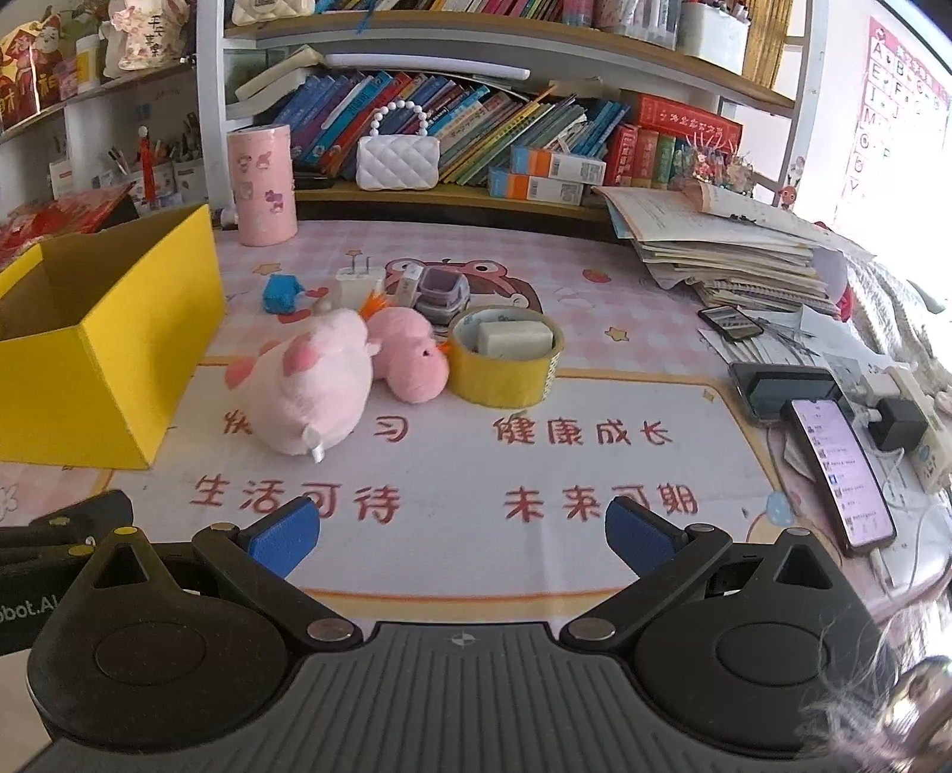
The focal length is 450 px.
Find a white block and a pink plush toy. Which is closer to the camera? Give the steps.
White block: at (520, 342), depth ≈ 32.6 cm
Pink plush toy: at (305, 390), depth ≈ 23.0 cm
Compare the depths: 23.0 < 32.6
Closer to the camera: pink plush toy
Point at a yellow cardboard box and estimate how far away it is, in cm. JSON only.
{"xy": [110, 317], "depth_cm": 20.3}
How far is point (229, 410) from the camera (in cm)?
30.2
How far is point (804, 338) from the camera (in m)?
0.438
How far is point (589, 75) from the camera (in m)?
0.631
